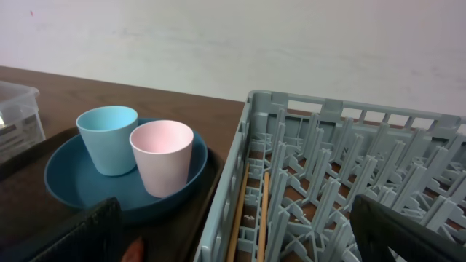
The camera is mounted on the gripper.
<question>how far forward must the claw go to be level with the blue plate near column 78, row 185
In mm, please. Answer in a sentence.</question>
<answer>The along-axis distance from the fingertips to the blue plate near column 78, row 185 works out to 179 mm.</answer>
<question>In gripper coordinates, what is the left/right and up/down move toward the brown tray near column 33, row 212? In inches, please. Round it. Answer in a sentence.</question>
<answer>Move the gripper 9 in to the left and 5 in down.</answer>
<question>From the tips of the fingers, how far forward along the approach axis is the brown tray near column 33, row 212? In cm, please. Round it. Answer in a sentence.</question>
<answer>Counting only the direction the gripper points, the brown tray near column 33, row 212 is ahead of the jaw tips by 14 cm.</answer>
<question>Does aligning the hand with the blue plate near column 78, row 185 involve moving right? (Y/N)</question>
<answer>N</answer>
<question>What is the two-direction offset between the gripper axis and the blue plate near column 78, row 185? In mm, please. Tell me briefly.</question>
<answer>Shift 204 mm to the left and 126 mm down.</answer>
